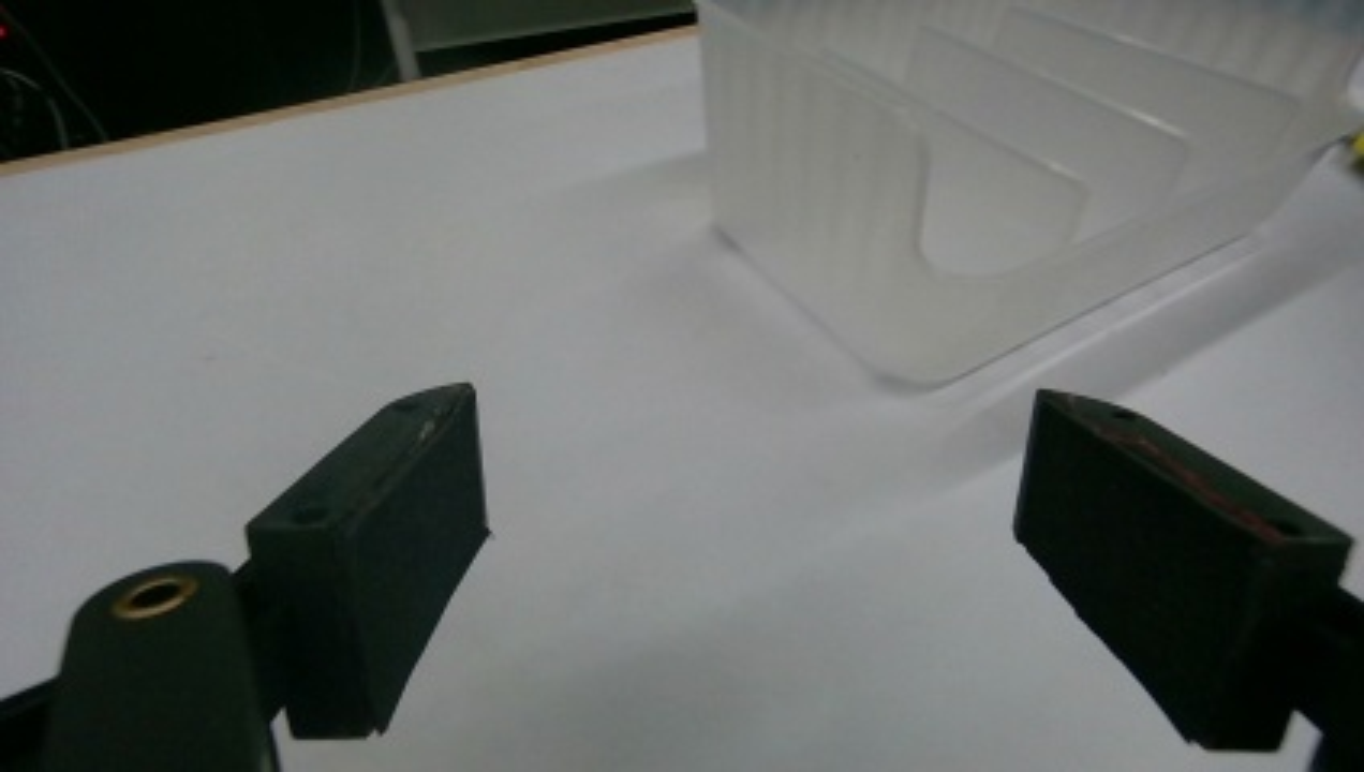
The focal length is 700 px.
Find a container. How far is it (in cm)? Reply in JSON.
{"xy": [986, 156], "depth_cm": 22.8}
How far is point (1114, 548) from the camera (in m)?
0.080
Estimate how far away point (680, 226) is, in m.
0.296
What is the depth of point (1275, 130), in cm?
25.0
